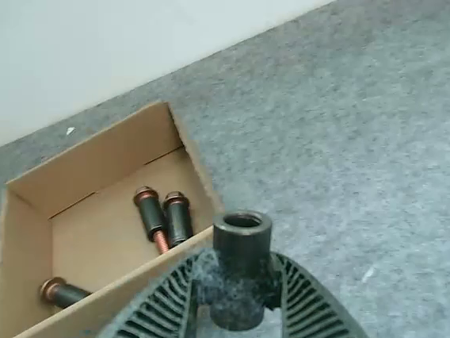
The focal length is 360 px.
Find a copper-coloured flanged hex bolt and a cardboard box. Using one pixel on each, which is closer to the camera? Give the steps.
Copper-coloured flanged hex bolt: pixel (145, 197), depth ≈ 28.8 cm
Cardboard box: pixel (71, 226), depth ≈ 31.7 cm
Compare the depths: 28.8 < 31.7
Answer: copper-coloured flanged hex bolt
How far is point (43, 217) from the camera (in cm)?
31.9
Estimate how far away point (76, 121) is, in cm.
42.8
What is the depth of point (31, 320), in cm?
24.5
